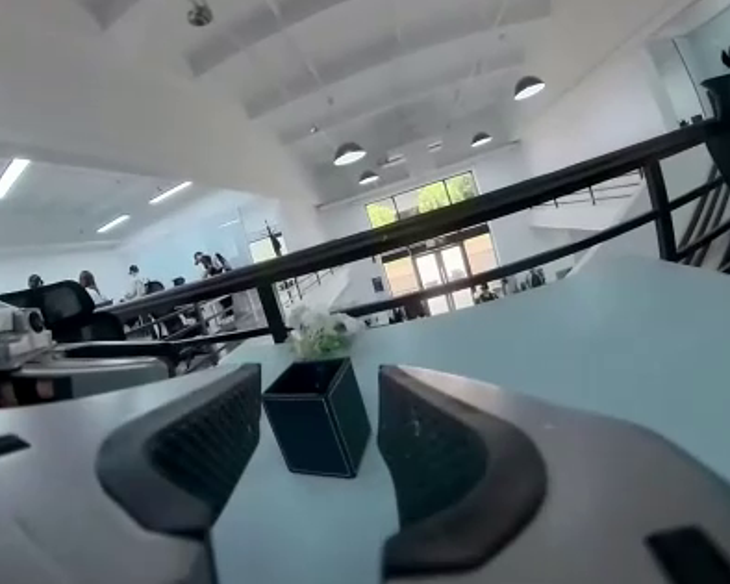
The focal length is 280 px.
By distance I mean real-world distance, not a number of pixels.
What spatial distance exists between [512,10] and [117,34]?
5.61 m

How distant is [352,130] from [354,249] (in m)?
5.68

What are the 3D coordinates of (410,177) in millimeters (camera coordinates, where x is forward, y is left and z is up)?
(6720, -1222, 2838)

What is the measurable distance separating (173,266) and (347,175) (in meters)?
4.53

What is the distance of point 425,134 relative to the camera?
5.92 meters

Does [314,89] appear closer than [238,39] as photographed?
No

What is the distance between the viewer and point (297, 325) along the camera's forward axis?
27.72 inches

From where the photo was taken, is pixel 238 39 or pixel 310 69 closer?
pixel 238 39

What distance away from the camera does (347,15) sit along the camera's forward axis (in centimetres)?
256.8

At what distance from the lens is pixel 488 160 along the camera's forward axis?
6.23m

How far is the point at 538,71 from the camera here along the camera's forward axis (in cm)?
436.5

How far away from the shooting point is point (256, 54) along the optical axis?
269.5 cm

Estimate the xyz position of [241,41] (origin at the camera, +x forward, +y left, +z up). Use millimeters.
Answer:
(2368, 1451, 3085)

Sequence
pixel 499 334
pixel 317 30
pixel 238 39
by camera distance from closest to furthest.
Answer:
pixel 499 334 → pixel 238 39 → pixel 317 30

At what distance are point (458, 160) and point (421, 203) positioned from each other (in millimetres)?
1437

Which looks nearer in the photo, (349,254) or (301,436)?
(301,436)

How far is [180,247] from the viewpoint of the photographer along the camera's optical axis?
4.76 m

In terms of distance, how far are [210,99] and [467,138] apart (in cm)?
568.8

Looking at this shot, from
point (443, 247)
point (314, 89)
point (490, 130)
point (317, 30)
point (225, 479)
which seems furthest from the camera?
point (443, 247)

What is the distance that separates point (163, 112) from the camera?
2.20 m

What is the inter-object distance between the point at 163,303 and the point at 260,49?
367.3cm

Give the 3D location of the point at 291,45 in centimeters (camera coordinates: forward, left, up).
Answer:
(275.9, 88.0, 330.0)

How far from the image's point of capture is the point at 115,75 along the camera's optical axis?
148.1cm
